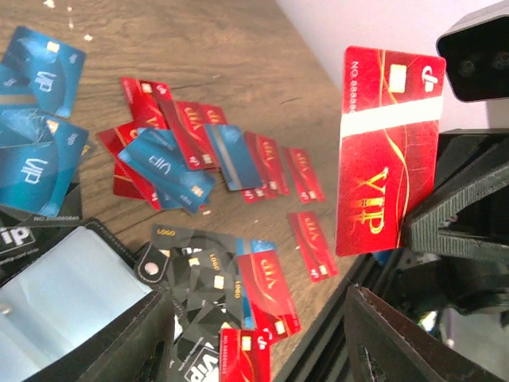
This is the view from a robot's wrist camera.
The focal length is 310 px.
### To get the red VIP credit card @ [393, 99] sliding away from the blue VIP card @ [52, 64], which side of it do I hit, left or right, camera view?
left

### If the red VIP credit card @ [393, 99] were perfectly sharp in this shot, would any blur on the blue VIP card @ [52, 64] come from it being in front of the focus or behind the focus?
behind the focus

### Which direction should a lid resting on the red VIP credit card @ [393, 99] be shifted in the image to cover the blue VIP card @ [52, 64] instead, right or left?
left

